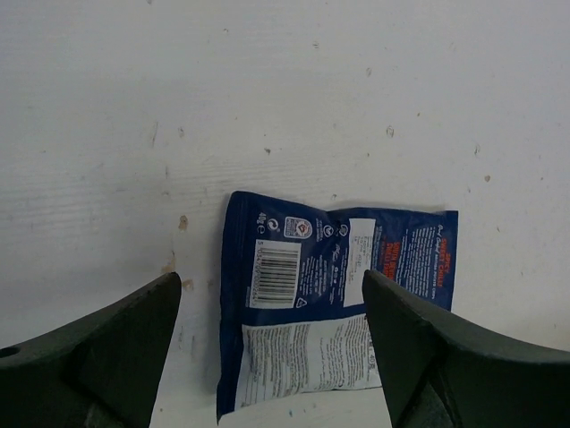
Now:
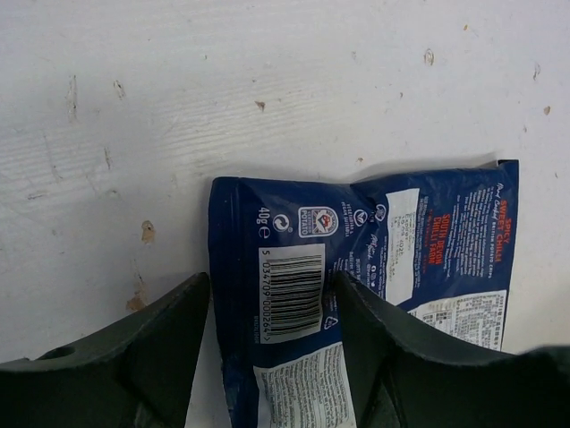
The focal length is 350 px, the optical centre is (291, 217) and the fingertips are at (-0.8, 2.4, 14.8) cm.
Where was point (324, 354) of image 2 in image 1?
[295, 328]
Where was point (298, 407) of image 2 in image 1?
[270, 363]
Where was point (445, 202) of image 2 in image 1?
[395, 233]
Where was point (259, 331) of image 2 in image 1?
[249, 298]
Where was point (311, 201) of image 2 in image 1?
[295, 214]
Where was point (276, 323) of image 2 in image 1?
[262, 294]
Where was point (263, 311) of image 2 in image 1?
[254, 283]
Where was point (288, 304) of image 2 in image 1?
[271, 281]
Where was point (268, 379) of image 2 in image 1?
[251, 335]
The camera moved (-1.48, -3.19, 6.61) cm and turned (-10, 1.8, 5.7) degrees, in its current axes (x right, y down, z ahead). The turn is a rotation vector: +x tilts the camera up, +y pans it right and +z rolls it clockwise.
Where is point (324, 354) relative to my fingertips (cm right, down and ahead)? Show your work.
In image 1: (295, 328)
Lens distortion: small
Without the rotation = (295, 328) rotated by (10, -1.8, -5.7) degrees = (292, 263)
Shift in y = 263 - 354 = -91 px
Pixels from centre = 263 - 217 = 46 px
Depth = (focal length * move down - pixels from centre * move ahead) / shift = (350 * (-3.19) - 46 * 6.61) / (-91) = (-1116.5 - 304.06) / (-91) = -1420.56 / (-91) = 15.6 cm
Right of the camera = (x - centre x) * depth / focal length = (324 - 291) * 15.6 / 350 = 1.5 cm
Down from the camera = (y - centre y) * depth / focal length = (354 - 217) * 15.6 / 350 = 6.1 cm
Offset = (right, down, depth) - fingertips = (1.5, 6.1, 15.6) - (-0.8, 2.4, 14.8) = (2.3, 3.7, 0.8) cm
Between the fingers? no
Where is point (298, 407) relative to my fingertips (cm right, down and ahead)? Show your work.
In image 1: (270, 363)
Lens distortion: small
Without the rotation = (270, 363) rotated by (10, -1.8, -5.7) degrees = (271, 298)
Shift in y = 298 - 407 = -109 px
Pixels from centre = 298 - 217 = 81 px
Depth = (focal length * move down - pixels from centre * move ahead) / shift = (350 * (-3.19) - 81 * 6.61) / (-109) = (-1116.5 - 535.41) / (-109) = -1651.91 / (-109) = 15.2 cm
Right of the camera = (x - centre x) * depth / focal length = (298 - 291) * 15.2 / 350 = 0.3 cm
Down from the camera = (y - centre y) * depth / focal length = (407 - 217) * 15.2 / 350 = 8.3 cm
Offset = (right, down, depth) - fingertips = (0.3, 8.3, 15.2) - (-0.8, 2.4, 14.8) = (1.1, 5.9, 0.4) cm
Between the fingers? no
